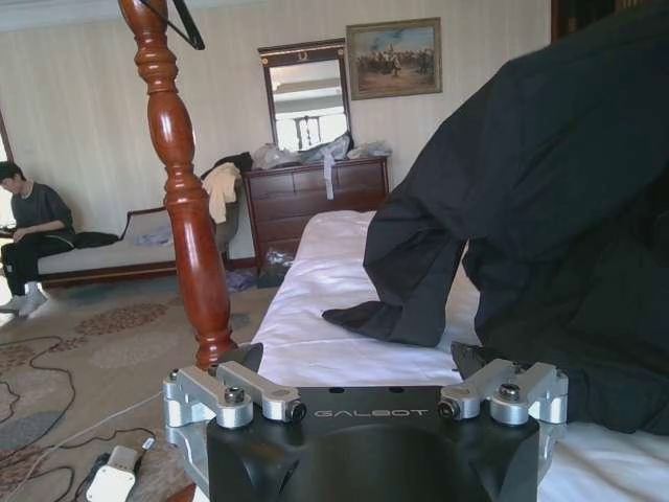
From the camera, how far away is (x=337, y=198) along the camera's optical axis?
3.38 meters

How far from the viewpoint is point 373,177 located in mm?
3345

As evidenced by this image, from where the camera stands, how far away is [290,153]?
11.227 ft

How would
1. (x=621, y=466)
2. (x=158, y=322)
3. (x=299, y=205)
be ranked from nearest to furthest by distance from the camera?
(x=621, y=466) < (x=158, y=322) < (x=299, y=205)

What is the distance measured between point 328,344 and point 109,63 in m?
4.10

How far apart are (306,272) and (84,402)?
1.42m

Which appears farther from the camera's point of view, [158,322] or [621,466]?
[158,322]

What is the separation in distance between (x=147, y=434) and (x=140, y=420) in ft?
0.37

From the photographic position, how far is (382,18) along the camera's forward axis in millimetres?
3550

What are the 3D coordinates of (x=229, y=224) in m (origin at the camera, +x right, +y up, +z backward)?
(-0.882, 0.262, -3.378)

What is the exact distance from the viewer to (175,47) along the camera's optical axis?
358.3cm

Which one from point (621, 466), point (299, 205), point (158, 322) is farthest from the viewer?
point (299, 205)

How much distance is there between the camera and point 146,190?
151.43 inches

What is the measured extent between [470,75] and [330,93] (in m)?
1.26

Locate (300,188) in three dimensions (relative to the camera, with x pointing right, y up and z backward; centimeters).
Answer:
(-29.7, 55.0, -336.1)

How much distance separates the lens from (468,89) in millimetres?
3693

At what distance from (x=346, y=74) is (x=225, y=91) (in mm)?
1091

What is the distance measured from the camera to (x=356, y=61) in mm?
3606

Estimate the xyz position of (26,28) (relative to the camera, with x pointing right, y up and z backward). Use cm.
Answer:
(-269.5, 197.5, -355.0)

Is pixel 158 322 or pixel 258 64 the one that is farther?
pixel 258 64

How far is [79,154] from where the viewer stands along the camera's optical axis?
12.379 ft

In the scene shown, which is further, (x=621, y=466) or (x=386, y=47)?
(x=386, y=47)

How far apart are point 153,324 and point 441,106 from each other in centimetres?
298.7
